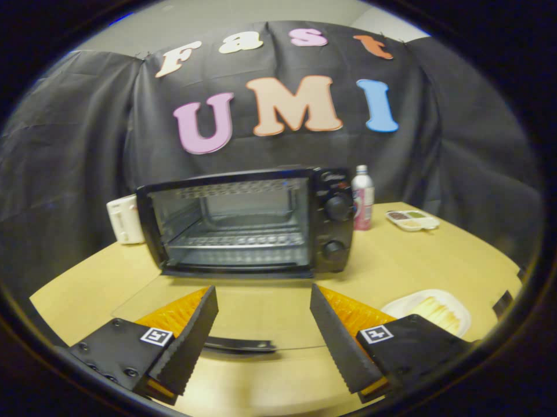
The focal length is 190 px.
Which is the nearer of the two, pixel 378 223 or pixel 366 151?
pixel 378 223

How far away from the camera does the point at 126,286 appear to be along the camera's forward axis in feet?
0.894

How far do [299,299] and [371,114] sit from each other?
821 mm

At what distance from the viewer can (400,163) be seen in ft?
2.334

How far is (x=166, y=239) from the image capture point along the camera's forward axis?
28.7 cm

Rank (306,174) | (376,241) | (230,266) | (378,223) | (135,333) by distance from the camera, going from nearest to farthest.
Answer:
1. (135,333)
2. (306,174)
3. (230,266)
4. (376,241)
5. (378,223)

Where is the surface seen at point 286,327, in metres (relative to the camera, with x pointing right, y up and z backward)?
(0.014, -0.182, -0.207)

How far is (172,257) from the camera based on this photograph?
29.9 cm

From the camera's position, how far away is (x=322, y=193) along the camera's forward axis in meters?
0.262

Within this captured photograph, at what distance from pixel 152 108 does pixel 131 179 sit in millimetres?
451

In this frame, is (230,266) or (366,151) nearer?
(230,266)

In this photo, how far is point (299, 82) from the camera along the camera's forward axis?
62.0 centimetres

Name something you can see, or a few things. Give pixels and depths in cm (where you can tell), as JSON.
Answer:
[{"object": "small white divided tray", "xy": [413, 219], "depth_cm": 52.6}, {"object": "pink-labelled bottle", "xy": [362, 198], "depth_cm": 51.0}, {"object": "white appliance", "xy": [125, 219], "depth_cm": 45.2}, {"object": "wooden table", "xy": [414, 260], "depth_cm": 33.0}, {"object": "black toaster oven", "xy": [246, 223], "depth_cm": 50.6}, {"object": "white plate", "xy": [458, 313]}]

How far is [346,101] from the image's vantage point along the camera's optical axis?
2.088 feet

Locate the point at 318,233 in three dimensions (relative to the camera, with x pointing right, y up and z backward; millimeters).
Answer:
(61, -42, -279)

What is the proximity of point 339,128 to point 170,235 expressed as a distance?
727mm

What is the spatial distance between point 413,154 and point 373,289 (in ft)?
2.593

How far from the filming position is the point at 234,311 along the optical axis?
23.9 centimetres
